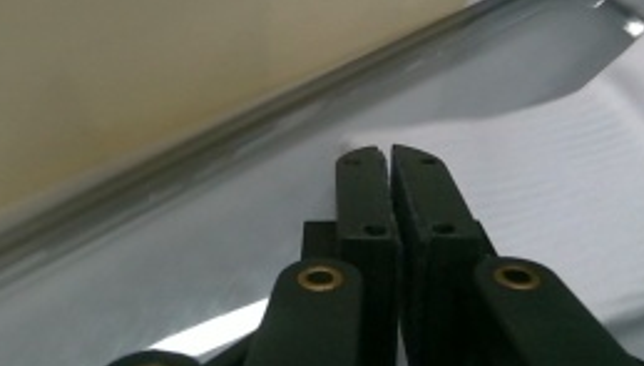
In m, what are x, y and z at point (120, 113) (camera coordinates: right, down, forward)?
(-0.058, -0.020, 0.155)

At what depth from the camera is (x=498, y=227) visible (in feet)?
0.521

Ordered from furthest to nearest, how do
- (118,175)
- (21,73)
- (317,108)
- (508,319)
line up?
(317,108) → (118,175) → (21,73) → (508,319)

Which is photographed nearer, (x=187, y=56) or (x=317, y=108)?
(x=187, y=56)

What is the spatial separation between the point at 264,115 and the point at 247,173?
2.3cm

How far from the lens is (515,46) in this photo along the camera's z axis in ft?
0.710

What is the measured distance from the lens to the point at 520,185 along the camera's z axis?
167mm

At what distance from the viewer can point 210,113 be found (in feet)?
0.591

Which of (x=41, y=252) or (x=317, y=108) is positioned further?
(x=317, y=108)

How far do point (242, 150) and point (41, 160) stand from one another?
0.060 meters

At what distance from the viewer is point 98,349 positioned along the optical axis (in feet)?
0.471

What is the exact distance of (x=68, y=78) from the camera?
0.441ft

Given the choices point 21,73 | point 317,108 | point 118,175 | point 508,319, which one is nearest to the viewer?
point 508,319

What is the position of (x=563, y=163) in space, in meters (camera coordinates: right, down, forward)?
(0.077, -0.006, 0.171)

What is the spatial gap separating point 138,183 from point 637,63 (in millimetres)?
178

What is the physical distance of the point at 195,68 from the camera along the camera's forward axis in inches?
6.23

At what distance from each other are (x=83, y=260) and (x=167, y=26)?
0.071m

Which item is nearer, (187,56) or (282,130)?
(187,56)

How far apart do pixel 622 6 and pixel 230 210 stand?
191 mm

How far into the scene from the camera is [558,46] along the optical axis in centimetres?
21.8

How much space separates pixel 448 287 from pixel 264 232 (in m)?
0.100

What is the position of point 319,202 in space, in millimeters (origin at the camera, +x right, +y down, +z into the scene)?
(-1, 6, 172)

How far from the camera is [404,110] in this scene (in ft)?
0.638
